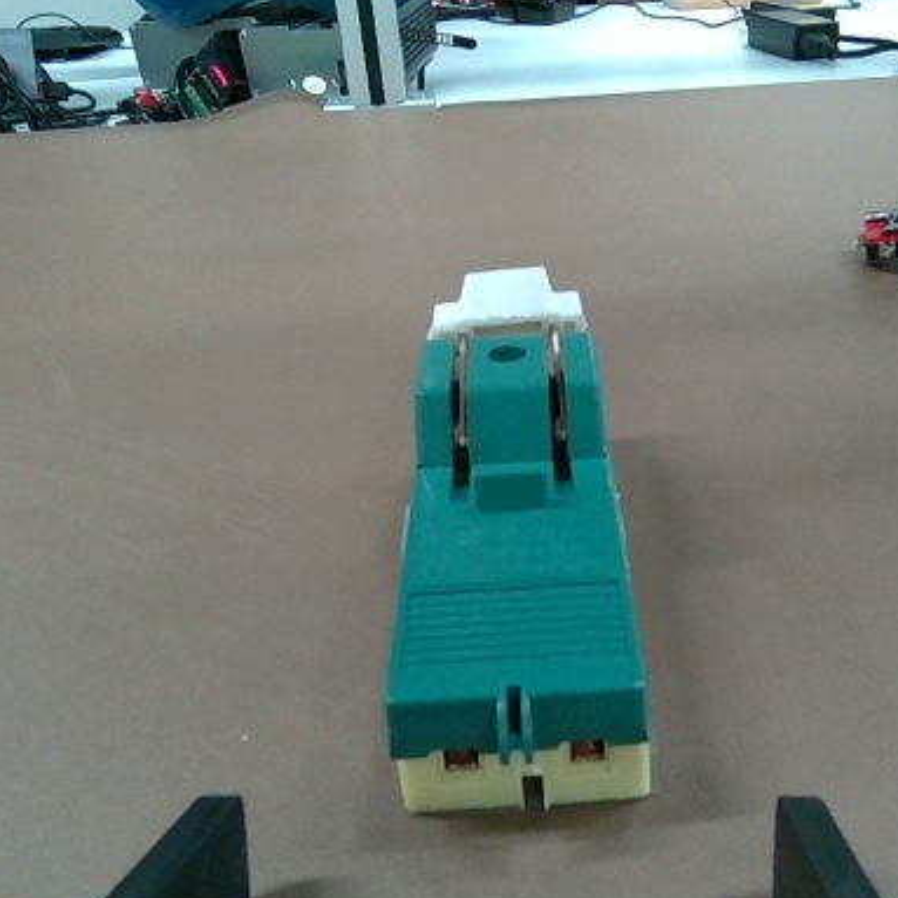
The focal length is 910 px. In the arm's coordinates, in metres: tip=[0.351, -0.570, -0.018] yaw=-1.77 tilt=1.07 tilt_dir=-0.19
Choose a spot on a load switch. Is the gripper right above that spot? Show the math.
Load switch: pixel (516, 582)
Where the gripper would land: (508, 853)
Gap right in the image ≈ 0.003 m
Gap up in the image ≈ 0.030 m
Image right, in the arm's axes = (cos(yaw), sin(yaw)) = (cos(-1.77), sin(-1.77)) = (-0.198, -0.980)
Image up, in the arm's axes = (-sin(yaw), cos(yaw)) = (0.980, -0.198)
Move = gap right · image right + gap up · image up = 0.003 · (-0.198, -0.980) + 0.030 · (0.980, -0.198) = (0.029, -0.009) m
New position = tip + move = (0.351, -0.570) + (0.029, -0.009) = (0.380, -0.579) m
Distance to move = √(0.029² + (-0.009)²) = 0.030 m
Lined up (within 0.02 m)? 0.030 ≥ 0.02, so no
